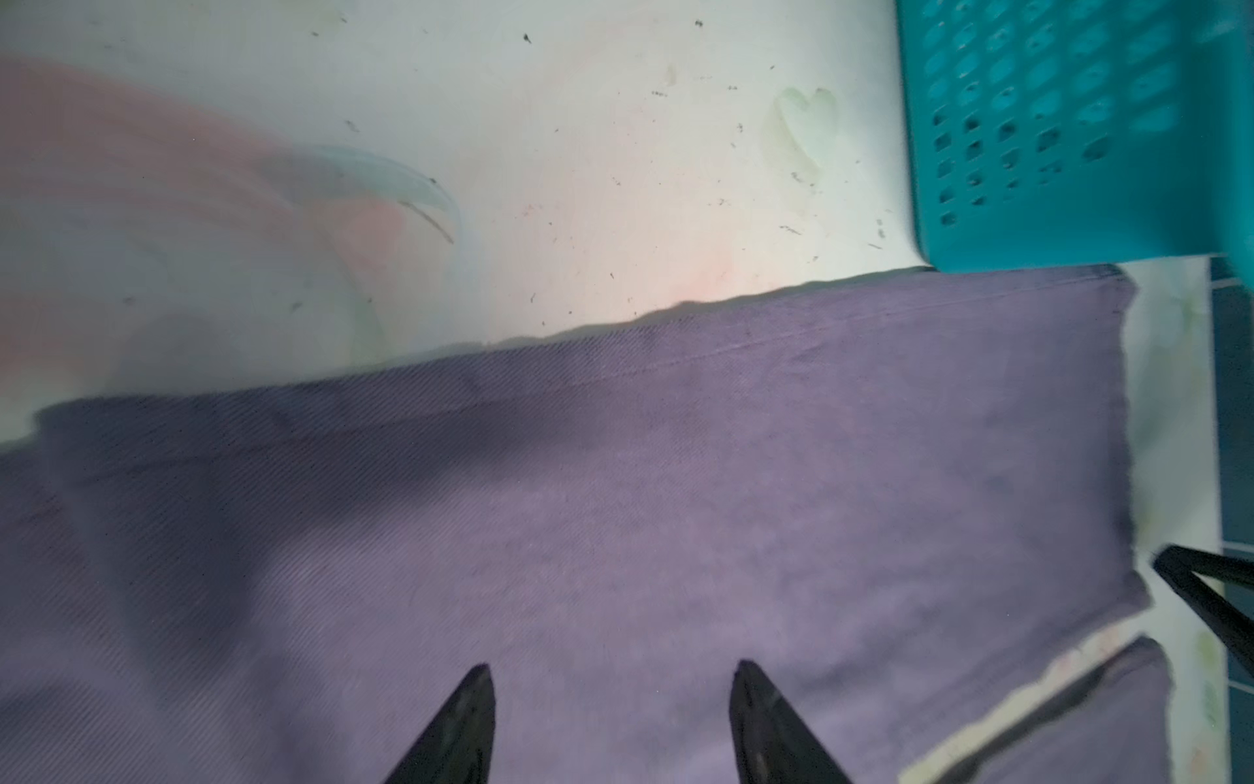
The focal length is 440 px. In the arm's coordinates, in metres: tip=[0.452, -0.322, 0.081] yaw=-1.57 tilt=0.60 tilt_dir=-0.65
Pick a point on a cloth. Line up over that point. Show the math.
Cloth: at (816, 483)
Spot straight below the gripper: (539, 583)
Offset right in the image: about 0.124 m
Offset up in the image: about 0.025 m
Image right, in the arm's axes = (cos(yaw), sin(yaw)) = (cos(-1.57), sin(-1.57)) = (0.001, -1.000)
Image up, in the arm's axes = (-sin(yaw), cos(yaw)) = (1.000, 0.001)
Move = offset right * image right + offset up * image up = 0.124 * (0.001, -1.000) + 0.025 * (1.000, 0.001) = (0.025, -0.124) m
New position = tip + move = (0.452, -0.322) + (0.025, -0.124) = (0.477, -0.446) m
Length of the move = sqrt(0.025^2 + (-0.124)^2) = 0.126 m
Lined up before the move (within 0.02 m)? 0.126 >= 0.02, so no
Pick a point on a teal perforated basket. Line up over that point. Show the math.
Teal perforated basket: at (1081, 107)
Spot straight below the gripper: (539, 583)
Offset right in the image: about 0.182 m
Offset up in the image: about 0.157 m
Image right, in the arm's axes = (cos(yaw), sin(yaw)) = (cos(-1.57), sin(-1.57)) = (0.001, -1.000)
Image up, in the arm's axes = (-sin(yaw), cos(yaw)) = (1.000, 0.001)
Move = offset right * image right + offset up * image up = 0.182 * (0.001, -1.000) + 0.157 * (1.000, 0.001) = (0.157, -0.182) m
New position = tip + move = (0.452, -0.322) + (0.157, -0.182) = (0.609, -0.504) m
Length of the move = sqrt(0.157^2 + (-0.182)^2) = 0.240 m
Lined up before the move (within 0.02 m)? 0.240 >= 0.02, so no
